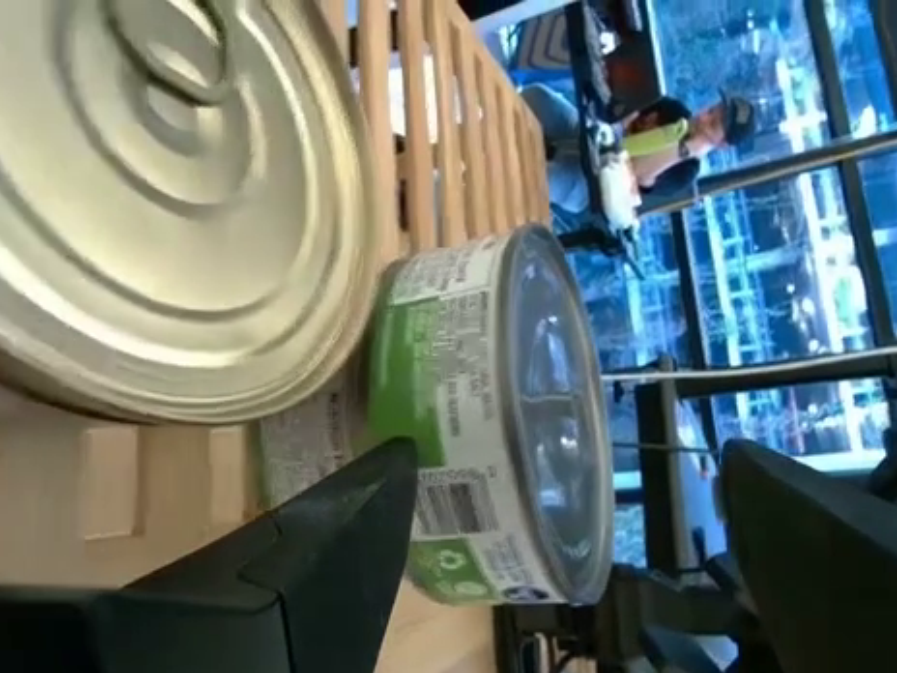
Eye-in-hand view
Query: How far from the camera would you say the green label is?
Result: Approximately 116 mm.
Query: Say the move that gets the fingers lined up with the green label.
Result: It needs 18 mm to the left and 1 mm up.
